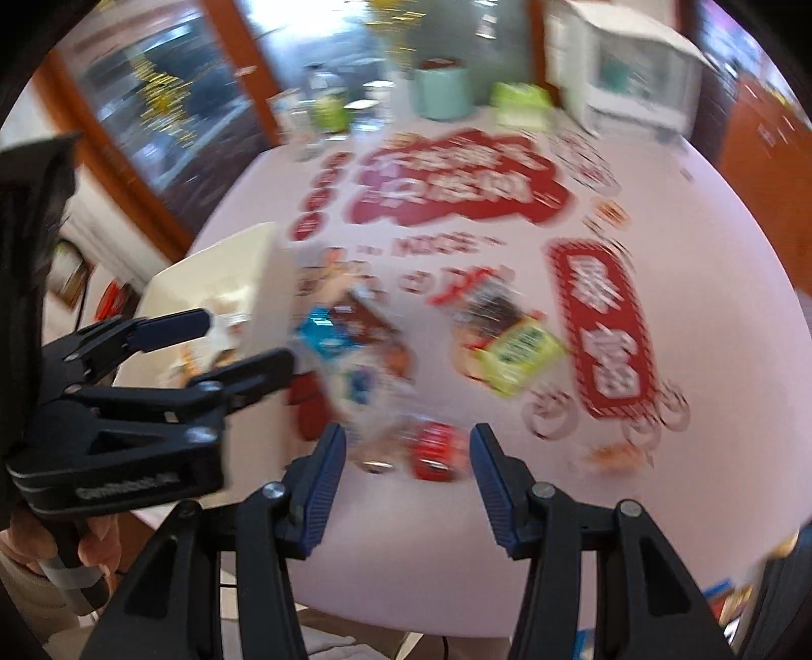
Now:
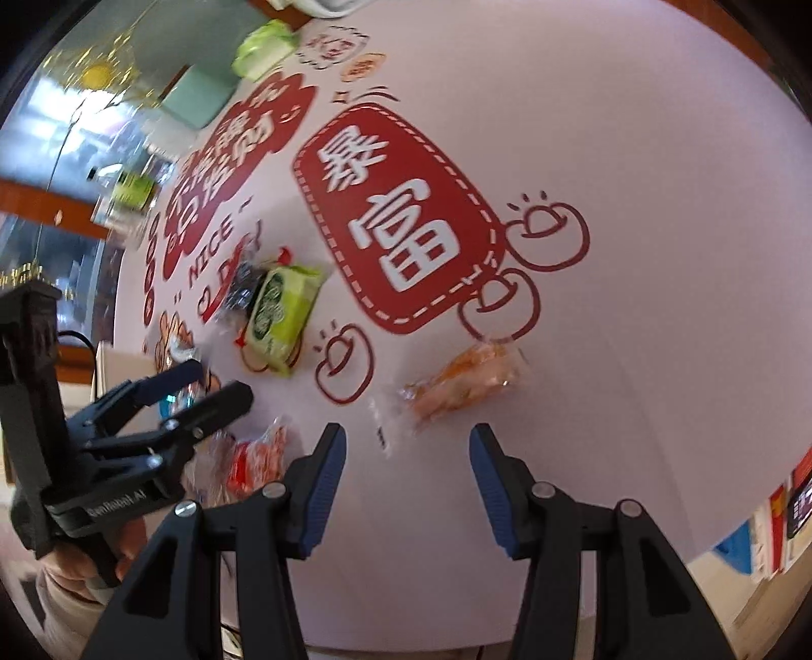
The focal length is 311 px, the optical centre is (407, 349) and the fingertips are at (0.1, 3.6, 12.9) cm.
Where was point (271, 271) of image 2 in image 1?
[530, 323]
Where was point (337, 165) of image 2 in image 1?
[584, 283]
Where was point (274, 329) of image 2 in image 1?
[521, 365]
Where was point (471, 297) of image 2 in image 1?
[632, 419]
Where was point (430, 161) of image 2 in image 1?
[639, 331]
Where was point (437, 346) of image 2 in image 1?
[609, 434]
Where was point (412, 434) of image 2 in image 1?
[589, 475]
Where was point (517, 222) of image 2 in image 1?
[664, 395]
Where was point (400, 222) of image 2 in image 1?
[615, 356]
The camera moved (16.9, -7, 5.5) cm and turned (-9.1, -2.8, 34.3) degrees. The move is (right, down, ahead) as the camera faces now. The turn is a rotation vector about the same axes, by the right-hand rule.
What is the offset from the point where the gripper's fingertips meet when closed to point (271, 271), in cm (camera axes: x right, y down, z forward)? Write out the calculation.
Same point in image 1: (530, 323)
Lens distortion: too large to triangulate
Depth ≈ 18.8 cm
Right of the camera ≈ -9.0 cm
Down from the camera ≈ -5.2 cm
From the fingertips = (right, down, depth) - fingertips = (-9.0, -5.2, 18.8) - (0.1, 3.6, 12.9) = (-9.1, -8.8, 5.9) cm
If I closed now, would that point be between the fingertips? no
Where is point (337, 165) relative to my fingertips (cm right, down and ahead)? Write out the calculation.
Same point in image 1: (584, 283)
Lens distortion: too large to triangulate
Depth ≈ 20.1 cm
Right of the camera ≈ -5.3 cm
Down from the camera ≈ -13.9 cm
From the fingertips = (right, down, depth) - fingertips = (-5.3, -13.9, 20.1) - (0.1, 3.6, 12.9) = (-5.4, -17.5, 7.2) cm
If I closed now, would that point be between the fingertips? no
